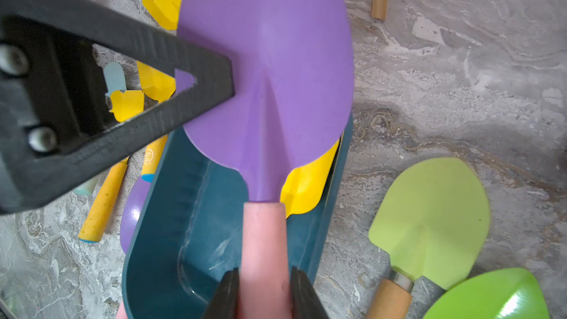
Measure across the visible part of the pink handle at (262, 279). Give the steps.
True span ≈ 1.8 cm
Edge pixels: (239, 279), (289, 279)
Apparent span = 289 - 239 = 50 px
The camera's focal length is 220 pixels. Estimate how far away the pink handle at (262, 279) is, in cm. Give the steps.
Depth = focal length × true span / apparent span = 220 × 1.8 / 50 = 7.9 cm
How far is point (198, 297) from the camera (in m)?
0.24
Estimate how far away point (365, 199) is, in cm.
20.9
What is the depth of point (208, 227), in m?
0.25
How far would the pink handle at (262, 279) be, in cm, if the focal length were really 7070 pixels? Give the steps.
Depth = focal length × true span / apparent span = 7070 × 1.8 / 50 = 254.5 cm
